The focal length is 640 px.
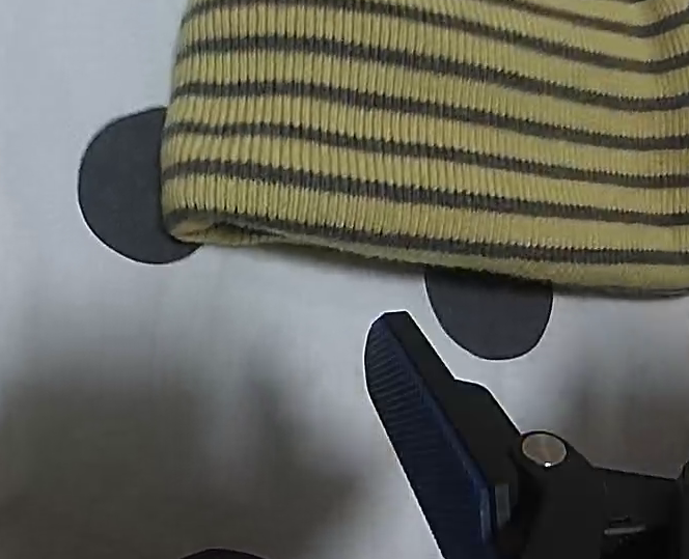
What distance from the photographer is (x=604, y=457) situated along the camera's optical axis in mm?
264

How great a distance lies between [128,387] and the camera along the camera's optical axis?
22.3 centimetres

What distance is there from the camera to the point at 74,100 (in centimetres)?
23.9

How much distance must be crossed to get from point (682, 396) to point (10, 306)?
0.988 ft

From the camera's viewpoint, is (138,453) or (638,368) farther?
(638,368)

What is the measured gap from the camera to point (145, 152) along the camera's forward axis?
24.2cm

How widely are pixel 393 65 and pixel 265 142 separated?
5.6 cm

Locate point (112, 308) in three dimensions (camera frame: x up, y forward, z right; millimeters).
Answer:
(-12, 227, -85)

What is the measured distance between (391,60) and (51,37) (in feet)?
0.485

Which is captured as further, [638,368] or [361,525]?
[638,368]

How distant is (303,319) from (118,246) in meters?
0.076

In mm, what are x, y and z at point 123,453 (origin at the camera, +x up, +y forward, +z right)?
(-66, 219, -76)

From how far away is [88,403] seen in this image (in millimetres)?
218

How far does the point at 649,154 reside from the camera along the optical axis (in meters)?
0.256

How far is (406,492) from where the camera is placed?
0.242 m

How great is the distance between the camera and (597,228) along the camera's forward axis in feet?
0.822

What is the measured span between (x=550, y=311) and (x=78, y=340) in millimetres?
193

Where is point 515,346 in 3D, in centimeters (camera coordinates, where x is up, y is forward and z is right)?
(-3.0, 26.5, 7.3)

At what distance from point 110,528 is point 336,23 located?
202 millimetres

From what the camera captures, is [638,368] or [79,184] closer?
[79,184]

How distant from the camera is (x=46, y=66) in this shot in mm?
239
